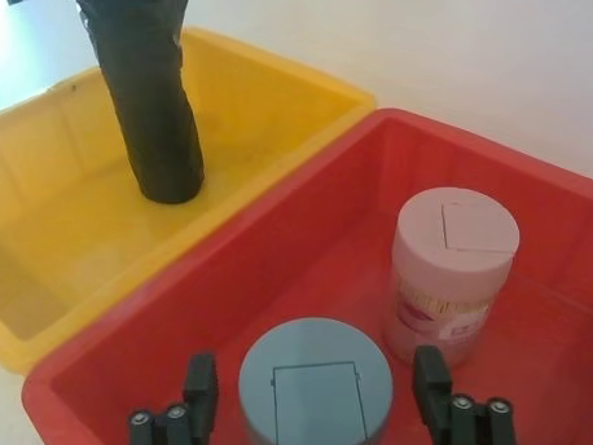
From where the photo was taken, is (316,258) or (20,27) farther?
(20,27)

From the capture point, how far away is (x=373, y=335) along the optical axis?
0.269m

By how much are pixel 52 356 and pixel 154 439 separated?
0.226 ft

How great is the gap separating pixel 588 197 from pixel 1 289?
0.320m

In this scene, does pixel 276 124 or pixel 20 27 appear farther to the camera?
pixel 20 27

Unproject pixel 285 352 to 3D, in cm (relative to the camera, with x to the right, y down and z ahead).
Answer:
(-0.4, 4.3, 16.7)

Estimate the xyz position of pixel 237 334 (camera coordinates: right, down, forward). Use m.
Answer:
(-0.031, 0.059, 0.267)

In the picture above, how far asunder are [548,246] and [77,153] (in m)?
0.303

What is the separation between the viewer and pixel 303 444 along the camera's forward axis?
14.6cm

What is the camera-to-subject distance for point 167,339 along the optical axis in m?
0.222

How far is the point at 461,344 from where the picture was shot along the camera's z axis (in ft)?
0.770

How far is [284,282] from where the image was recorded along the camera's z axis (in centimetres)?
28.2

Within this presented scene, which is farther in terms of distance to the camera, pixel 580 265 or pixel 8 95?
pixel 8 95

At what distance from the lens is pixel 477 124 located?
35.7 cm

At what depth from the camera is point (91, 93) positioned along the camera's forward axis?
1.129 ft

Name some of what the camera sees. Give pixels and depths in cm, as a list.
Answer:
- pink jar [455,272]: 19.6 cm
- grey-lidded jar [315,387]: 15.8 cm

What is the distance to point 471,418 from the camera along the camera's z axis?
0.456 ft

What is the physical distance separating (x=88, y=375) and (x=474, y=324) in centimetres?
16.2
